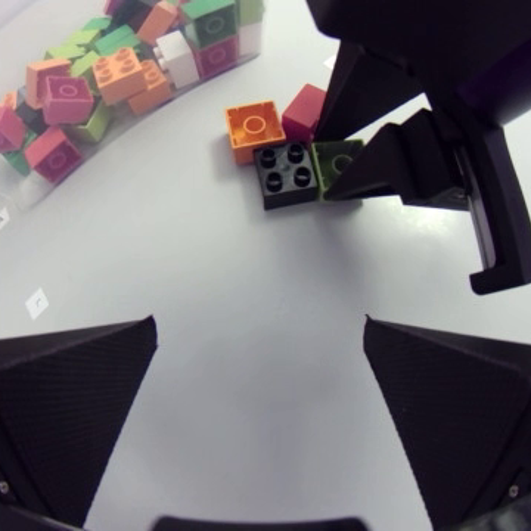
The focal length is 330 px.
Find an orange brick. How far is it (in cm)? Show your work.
Pixel: (254, 127)
Edges: (230, 138), (281, 127)
Size in the image = sqrt((281 - 230)**2 + (138 - 127)**2) = 52 px
Actual size ~ 3.2 cm
Distance = focal length * actual size / size in the image = 330 * 3.2 / 52 = 20.3 cm
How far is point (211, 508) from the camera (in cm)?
14.5
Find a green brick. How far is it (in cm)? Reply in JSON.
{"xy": [208, 14], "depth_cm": 17.1}
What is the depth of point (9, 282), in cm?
19.3
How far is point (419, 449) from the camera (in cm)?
6.6
